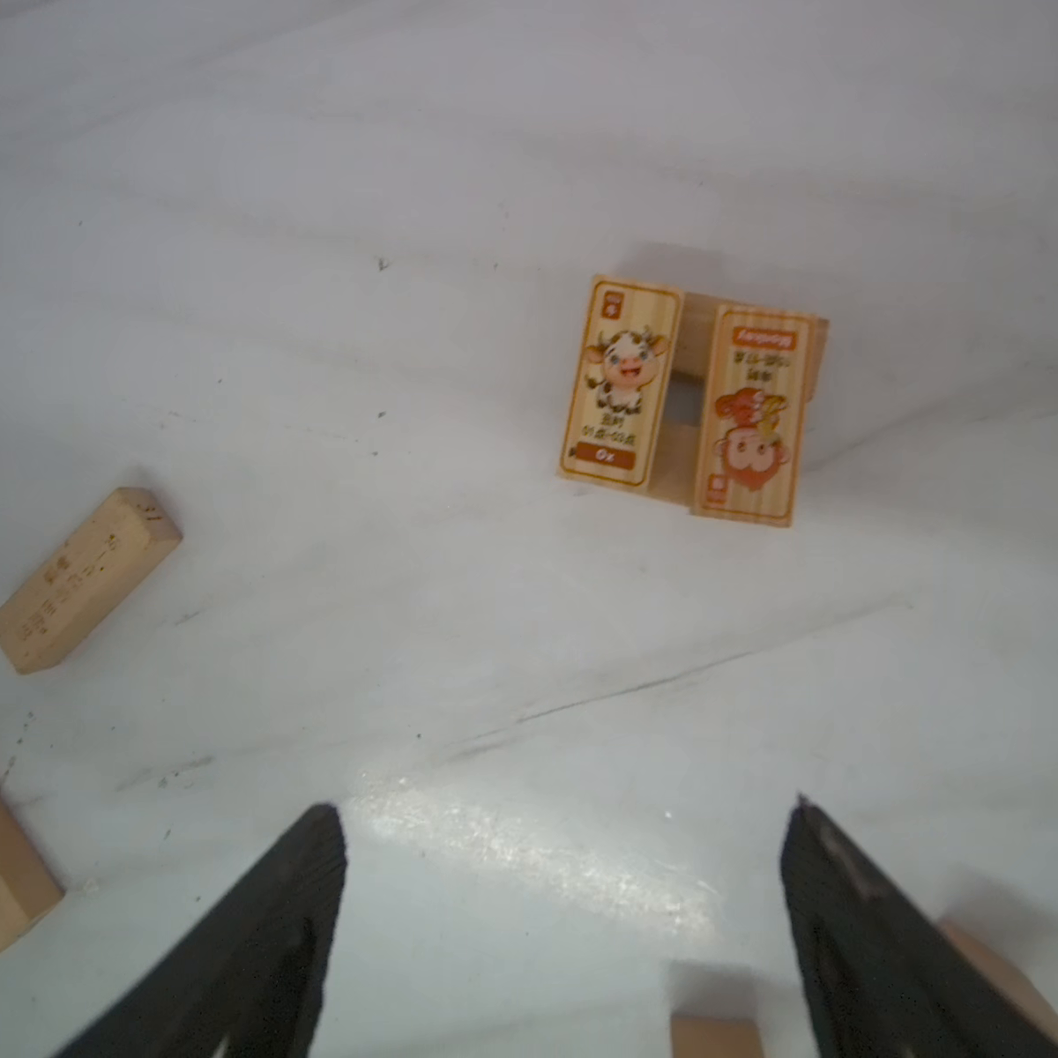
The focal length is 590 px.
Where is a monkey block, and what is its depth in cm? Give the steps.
Location: (118, 545)
Opposite edges: (9, 657), (158, 505)
Apparent size = sqrt((158 - 9)^2 + (657 - 505)^2) = 213 px
True size: about 7.9 cm
Depth = focal length * true size / apparent size = 590 * 7.9 / 213 = 21.9 cm
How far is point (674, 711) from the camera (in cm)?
20.7
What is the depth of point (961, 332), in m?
0.195
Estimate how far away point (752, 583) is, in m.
0.204
